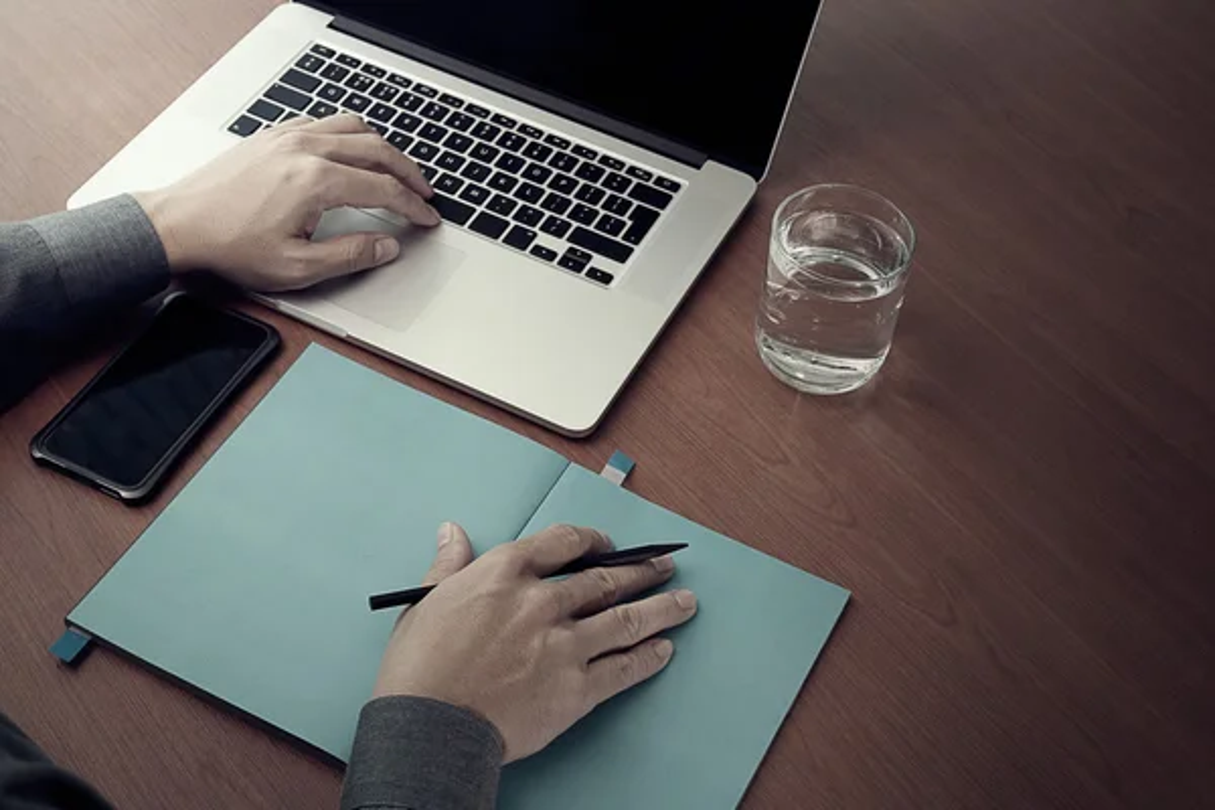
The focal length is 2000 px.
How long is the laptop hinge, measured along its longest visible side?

9.8 inches.

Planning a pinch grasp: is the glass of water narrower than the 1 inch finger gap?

No.

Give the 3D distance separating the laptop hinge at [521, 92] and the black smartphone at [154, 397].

12.2 inches.

